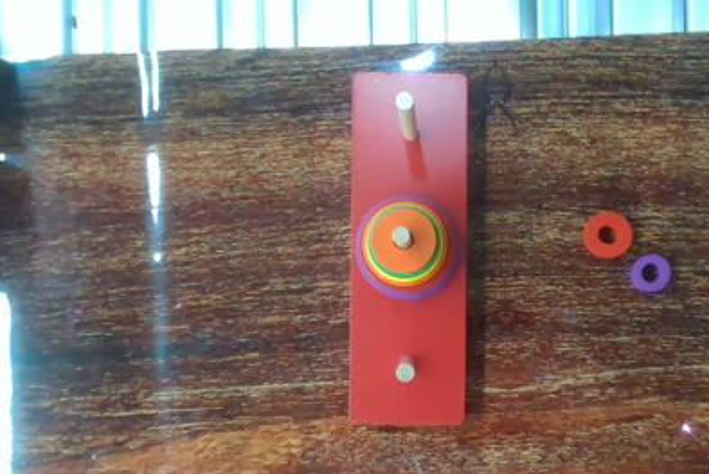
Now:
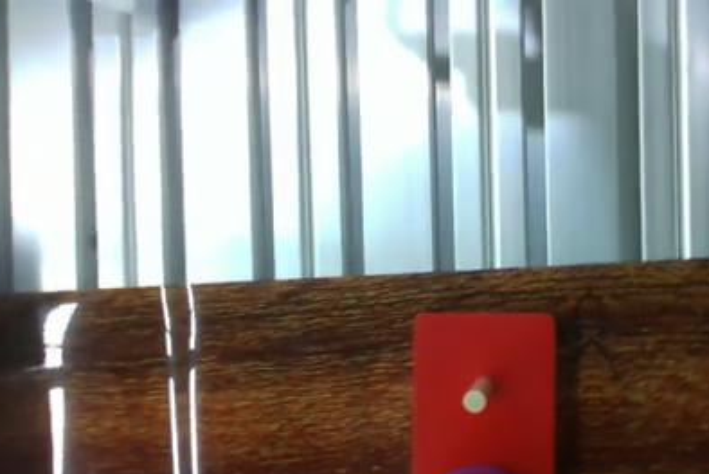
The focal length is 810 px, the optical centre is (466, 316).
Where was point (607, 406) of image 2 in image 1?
[509, 157]
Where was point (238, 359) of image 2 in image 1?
[201, 115]
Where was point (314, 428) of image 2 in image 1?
[266, 174]
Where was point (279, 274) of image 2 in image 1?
[237, 46]
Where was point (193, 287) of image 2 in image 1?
[162, 53]
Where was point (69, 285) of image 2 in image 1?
[53, 51]
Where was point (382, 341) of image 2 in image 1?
[325, 102]
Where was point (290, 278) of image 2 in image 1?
[246, 48]
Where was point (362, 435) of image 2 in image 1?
[308, 180]
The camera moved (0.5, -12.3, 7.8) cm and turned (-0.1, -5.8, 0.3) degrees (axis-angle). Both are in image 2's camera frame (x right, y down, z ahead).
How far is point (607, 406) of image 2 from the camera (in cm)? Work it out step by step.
Match in image 1: (509, 157)
Lens distortion: small
Corrected for the turn = (509, 157) rotated by (0.1, 5.8, -0.3) degrees = (591, 153)
Parallax in y = 153 - 406 = -253 px
Pixels from centre = 153 - 316 = -163 px
Depth = (focal length * move down - pixels from centre * move ahead) / parallax = (810 * (-12.3) - (-163) * 7.8) / (-253) = (-9963 - (-1271.4)) / (-253) = -8691.6 / (-253) = 34.4 cm
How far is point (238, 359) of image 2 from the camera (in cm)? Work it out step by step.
Match in image 1: (201, 115)
Lens distortion: small
Corrected for the turn = (201, 115) rotated by (0.1, 5.8, -0.3) degrees = (288, 120)
Parallax in y = 120 - 359 = -239 px
Pixels from centre = 120 - 316 = -196 px
Depth = (focal length * move down - pixels from centre * move ahead) / parallax = (810 * (-12.3) - (-196) * 7.8) / (-239) = (-9963 - (-1528.8)) / (-239) = -8434.2 / (-239) = 35.3 cm
